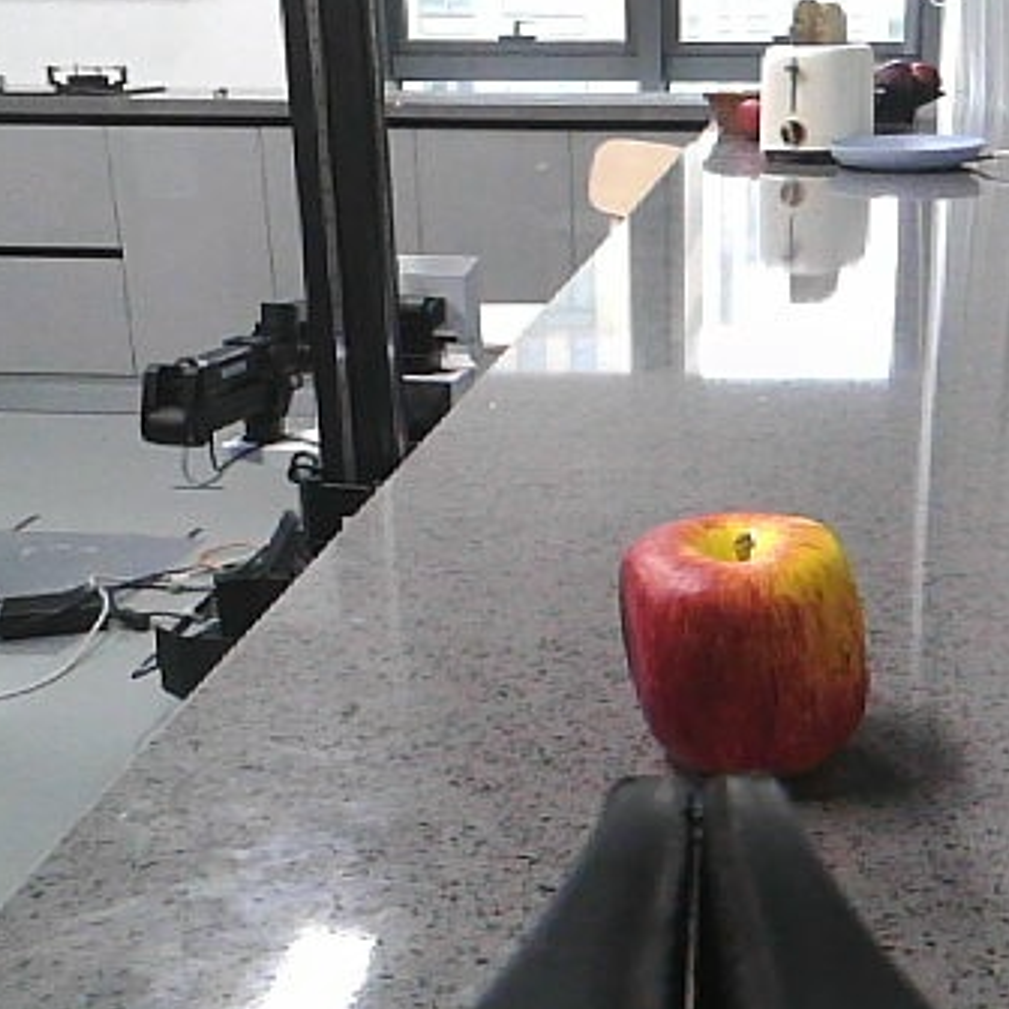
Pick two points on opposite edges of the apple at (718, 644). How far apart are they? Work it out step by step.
Actual span ≈ 6.3 cm
Opposite edges: (626, 644), (863, 644)
Apparent span = 863 - 626 = 237 px
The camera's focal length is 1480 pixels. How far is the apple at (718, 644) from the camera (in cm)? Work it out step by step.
Depth = focal length * actual span / apparent span = 1480 * 6.3 / 237 = 39.3 cm
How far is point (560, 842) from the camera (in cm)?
37.1
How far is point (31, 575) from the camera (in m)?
3.07
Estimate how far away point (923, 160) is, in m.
2.14
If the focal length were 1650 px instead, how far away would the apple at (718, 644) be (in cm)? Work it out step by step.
Depth = focal length * actual span / apparent span = 1650 * 6.3 / 237 = 43.9 cm
